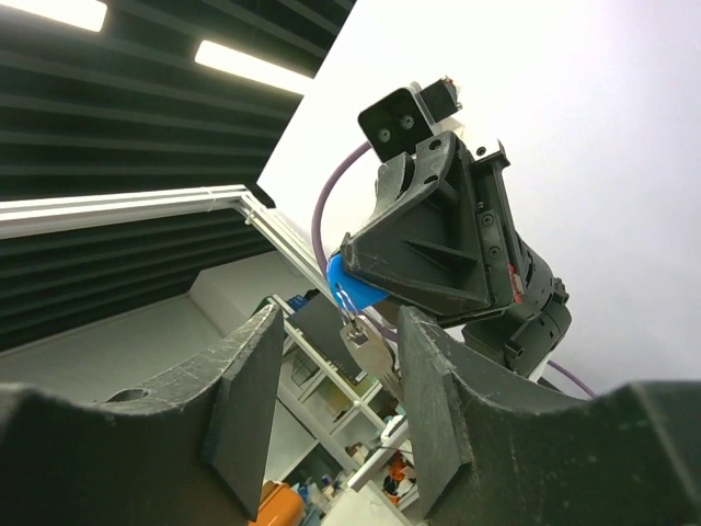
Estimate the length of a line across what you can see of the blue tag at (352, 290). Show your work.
Real span ≈ 2.2 cm
Endpoints: (327, 270), (371, 305)
Span in pixels = √((371 − 327)² + (305 − 270)²) = 56 px
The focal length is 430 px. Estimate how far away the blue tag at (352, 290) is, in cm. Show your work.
Distance = focal length × real span / span in pixels = 430 × 2.2 / 56 = 16.9 cm
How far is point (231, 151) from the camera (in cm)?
325.7
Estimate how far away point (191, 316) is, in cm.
421.4
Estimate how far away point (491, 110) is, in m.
0.627
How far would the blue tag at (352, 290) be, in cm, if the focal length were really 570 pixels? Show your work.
Distance = focal length × real span / span in pixels = 570 × 2.2 / 56 = 22.4 cm
